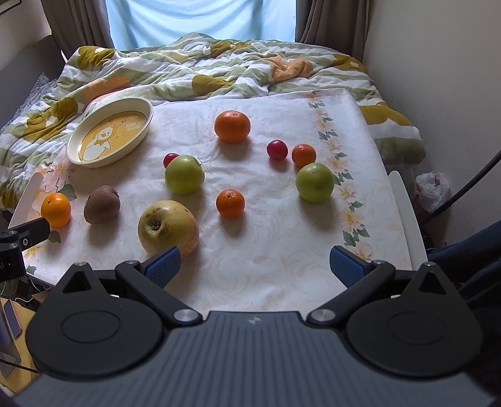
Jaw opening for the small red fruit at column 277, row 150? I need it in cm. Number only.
3
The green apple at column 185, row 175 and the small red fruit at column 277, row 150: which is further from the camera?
small red fruit
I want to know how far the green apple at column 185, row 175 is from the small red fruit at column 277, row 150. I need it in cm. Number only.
14
